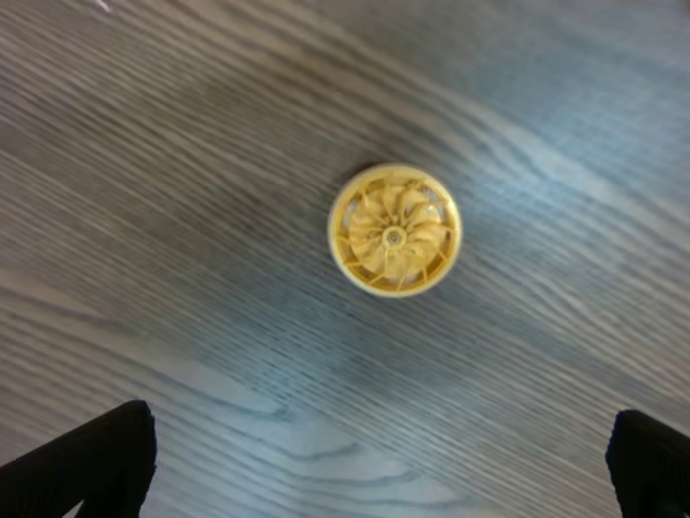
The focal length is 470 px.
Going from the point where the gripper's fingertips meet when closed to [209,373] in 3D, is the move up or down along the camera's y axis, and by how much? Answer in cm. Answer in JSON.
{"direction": "down", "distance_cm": 2.0}

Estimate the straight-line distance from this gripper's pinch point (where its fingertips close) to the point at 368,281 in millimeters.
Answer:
91

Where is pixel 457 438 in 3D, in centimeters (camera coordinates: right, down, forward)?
(5.3, 8.4, 21.6)

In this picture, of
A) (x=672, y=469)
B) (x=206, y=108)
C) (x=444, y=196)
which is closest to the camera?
(x=672, y=469)

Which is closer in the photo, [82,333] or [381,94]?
[381,94]

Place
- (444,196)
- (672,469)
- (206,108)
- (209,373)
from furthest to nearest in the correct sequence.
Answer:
(209,373), (206,108), (444,196), (672,469)

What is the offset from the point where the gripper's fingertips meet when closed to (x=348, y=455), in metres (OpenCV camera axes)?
(-0.005, 0.061, 0.131)

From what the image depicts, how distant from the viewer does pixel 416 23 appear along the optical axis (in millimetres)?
182

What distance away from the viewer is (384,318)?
209mm

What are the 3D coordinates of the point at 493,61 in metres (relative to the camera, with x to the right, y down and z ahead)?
(0.059, -0.078, 0.180)

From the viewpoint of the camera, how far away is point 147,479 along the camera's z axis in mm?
97

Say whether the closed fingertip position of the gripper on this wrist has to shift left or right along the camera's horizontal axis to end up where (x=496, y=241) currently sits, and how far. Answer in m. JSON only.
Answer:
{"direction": "right", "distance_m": 0.057}

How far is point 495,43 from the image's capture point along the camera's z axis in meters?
0.18

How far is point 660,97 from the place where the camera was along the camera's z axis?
0.569ft

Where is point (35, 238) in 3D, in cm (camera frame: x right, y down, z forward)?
(-14.0, -0.9, 22.4)

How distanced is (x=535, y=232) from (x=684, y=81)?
8.2 centimetres

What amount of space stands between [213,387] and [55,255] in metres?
0.09

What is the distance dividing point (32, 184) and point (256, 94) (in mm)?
111

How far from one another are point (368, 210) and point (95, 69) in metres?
0.13

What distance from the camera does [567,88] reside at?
0.585 feet

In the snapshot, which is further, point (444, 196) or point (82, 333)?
point (82, 333)

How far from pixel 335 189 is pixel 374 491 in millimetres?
147

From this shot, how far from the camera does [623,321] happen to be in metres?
0.19

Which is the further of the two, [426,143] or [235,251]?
[235,251]

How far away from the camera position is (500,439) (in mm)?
213

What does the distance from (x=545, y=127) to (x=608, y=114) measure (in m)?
0.03

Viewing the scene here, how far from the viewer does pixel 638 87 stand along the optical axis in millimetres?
174
